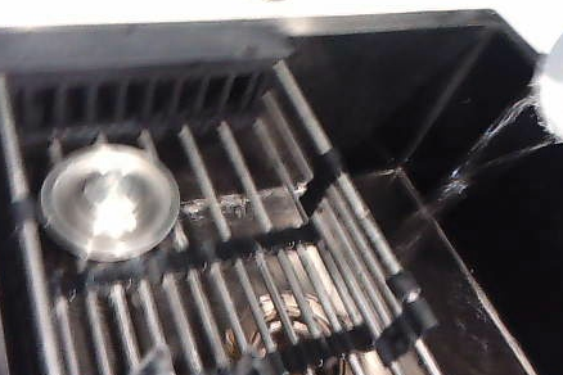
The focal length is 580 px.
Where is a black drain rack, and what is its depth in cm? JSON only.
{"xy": [275, 227], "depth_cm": 41.5}
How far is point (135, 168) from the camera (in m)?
0.396
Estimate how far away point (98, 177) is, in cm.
38.0
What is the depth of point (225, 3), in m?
0.466
